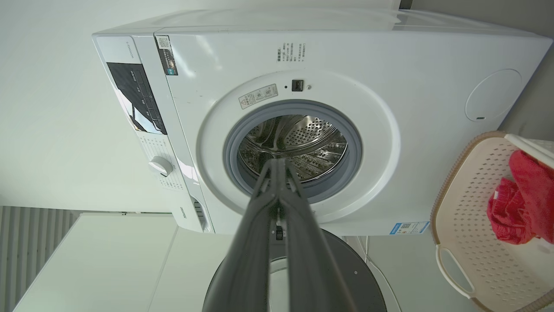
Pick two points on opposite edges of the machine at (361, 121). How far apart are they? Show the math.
Real size: about 81.1 cm
Opposite edges: (128, 120), (500, 123)
Size in the image = sqrt((500 - 128)^2 + (123 - 120)^2) = 372 px
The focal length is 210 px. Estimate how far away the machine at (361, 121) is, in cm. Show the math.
Distance from the camera = focal length * real size / size in the image = 210 * 81.1 / 372 = 45.8 cm
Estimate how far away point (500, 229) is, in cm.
38.5
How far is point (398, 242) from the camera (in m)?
0.93
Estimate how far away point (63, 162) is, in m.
1.32
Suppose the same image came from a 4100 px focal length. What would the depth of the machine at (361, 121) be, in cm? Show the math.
Distance from the camera = focal length * real size / size in the image = 4100 * 81.1 / 372 = 893.8 cm
